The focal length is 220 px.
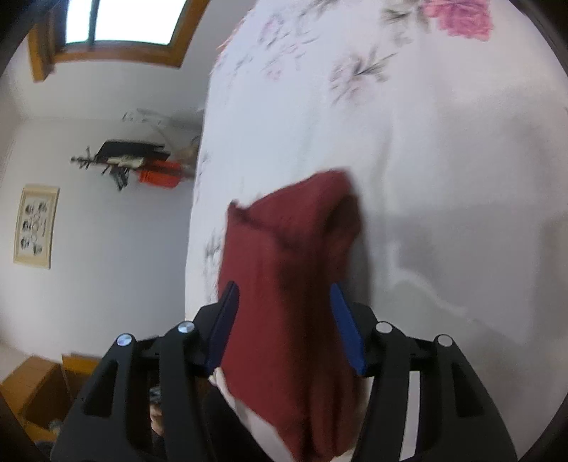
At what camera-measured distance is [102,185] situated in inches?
65.73

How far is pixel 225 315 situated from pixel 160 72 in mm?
2550

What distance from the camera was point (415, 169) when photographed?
0.15 m

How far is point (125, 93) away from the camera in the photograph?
1.61 metres

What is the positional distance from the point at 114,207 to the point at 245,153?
2.12 metres

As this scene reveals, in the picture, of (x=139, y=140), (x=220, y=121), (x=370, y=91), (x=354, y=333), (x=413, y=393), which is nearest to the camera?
(x=354, y=333)

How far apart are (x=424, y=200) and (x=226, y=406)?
0.62m

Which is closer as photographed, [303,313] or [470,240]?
[470,240]

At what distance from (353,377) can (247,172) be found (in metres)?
0.43

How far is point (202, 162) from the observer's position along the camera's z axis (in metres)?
0.91

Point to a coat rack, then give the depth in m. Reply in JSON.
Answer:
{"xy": [131, 162], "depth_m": 1.661}

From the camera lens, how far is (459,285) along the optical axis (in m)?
0.12

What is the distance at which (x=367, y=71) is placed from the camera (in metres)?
0.20

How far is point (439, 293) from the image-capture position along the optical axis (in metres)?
0.13

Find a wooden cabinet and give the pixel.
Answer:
(38,383)

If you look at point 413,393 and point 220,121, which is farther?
point 220,121

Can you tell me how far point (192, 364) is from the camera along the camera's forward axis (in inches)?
2.40

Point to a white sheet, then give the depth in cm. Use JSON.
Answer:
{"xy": [443, 185], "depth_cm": 13.3}

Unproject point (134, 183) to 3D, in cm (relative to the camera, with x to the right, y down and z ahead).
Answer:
(-163.4, -54.6, 191.4)

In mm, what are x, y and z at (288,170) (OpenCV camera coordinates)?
(6, -99, 333)
